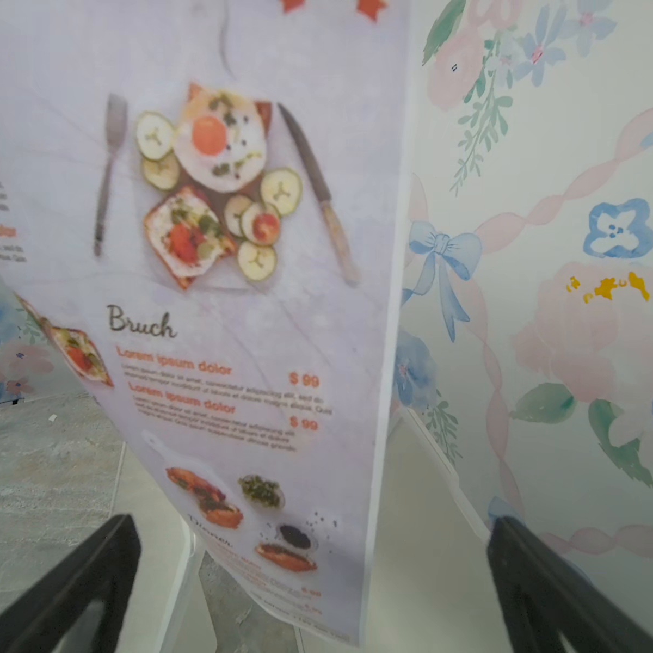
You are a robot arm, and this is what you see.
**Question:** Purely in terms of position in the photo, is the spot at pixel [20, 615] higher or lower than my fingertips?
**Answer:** Lower.

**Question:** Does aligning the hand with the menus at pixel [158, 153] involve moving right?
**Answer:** No.

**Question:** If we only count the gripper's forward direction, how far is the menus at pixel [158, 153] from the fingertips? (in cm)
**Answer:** 4.0

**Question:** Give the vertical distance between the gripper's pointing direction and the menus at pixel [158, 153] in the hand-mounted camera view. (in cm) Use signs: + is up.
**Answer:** 8.3

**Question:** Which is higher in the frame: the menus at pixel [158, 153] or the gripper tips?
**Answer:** The menus at pixel [158, 153].

